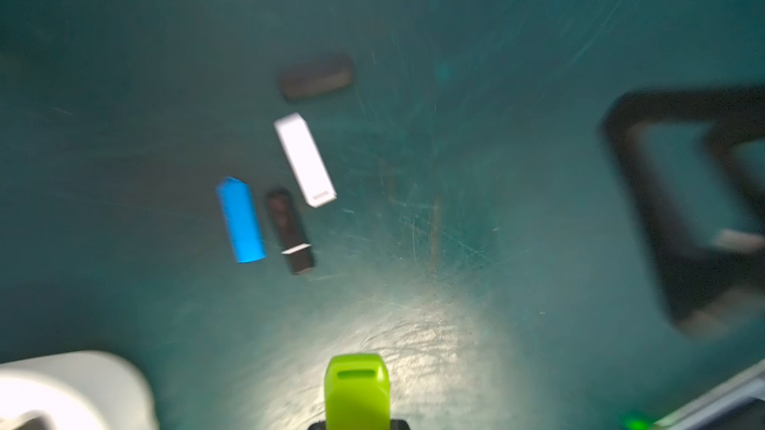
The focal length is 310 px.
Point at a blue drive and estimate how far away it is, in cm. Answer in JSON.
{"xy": [235, 198], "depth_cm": 21.2}
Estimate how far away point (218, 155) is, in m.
0.214
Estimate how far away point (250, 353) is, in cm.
22.6
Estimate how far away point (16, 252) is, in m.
0.203
